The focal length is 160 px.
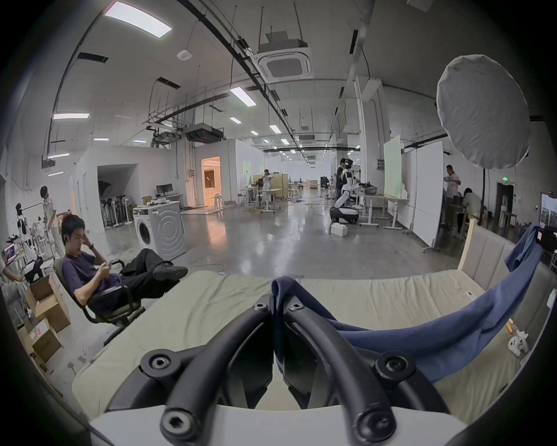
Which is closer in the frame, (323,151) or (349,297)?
(349,297)

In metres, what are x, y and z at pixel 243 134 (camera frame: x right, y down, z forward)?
(-1.700, -4.352, 7.191)

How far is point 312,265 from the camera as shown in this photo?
6.816 ft

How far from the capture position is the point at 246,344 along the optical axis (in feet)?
0.200

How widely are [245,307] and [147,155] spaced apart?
7376mm

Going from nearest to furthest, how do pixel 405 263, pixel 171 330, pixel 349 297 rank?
pixel 171 330 → pixel 349 297 → pixel 405 263

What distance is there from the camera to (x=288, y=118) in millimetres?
6916

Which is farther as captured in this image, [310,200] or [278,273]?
[310,200]

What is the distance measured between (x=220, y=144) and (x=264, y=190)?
124.18 inches

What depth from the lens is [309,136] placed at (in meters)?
7.023

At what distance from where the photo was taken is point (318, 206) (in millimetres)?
5907

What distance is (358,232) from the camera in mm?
3178

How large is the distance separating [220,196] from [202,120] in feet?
11.551

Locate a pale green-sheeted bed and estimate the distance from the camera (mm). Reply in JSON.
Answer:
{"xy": [210, 308], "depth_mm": 698}

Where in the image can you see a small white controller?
(517, 344)

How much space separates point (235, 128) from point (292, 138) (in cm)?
274.7

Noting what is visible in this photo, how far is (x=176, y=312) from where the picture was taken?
0.634m

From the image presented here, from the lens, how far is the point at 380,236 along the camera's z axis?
9.426ft

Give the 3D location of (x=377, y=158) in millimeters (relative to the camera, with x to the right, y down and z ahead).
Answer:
(3387, -2225, 4728)
